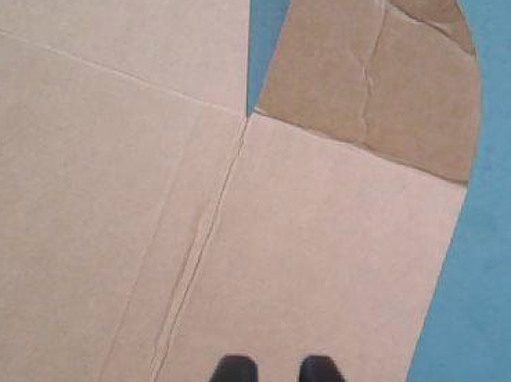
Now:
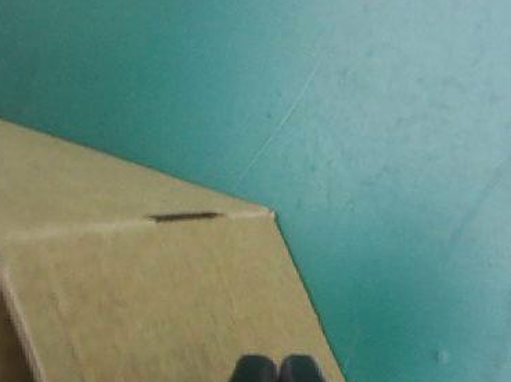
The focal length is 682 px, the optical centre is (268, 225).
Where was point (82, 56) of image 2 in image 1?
out of view
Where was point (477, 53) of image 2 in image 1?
out of view
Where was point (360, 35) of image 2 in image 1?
out of view
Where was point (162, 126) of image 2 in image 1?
out of view
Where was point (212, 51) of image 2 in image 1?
out of view
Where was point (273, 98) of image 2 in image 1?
out of view
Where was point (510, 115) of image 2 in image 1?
out of view
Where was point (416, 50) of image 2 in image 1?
out of view
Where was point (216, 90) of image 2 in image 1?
out of view
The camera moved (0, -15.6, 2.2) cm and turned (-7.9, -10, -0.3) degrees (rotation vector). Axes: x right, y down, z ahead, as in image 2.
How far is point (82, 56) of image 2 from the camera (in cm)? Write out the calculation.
Same point in image 1: out of view, so can't triangulate
Estimated depth ≈ 28.9 cm
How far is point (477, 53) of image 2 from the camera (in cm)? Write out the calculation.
Same point in image 1: out of view, so can't triangulate
Estimated depth ≈ 25.7 cm
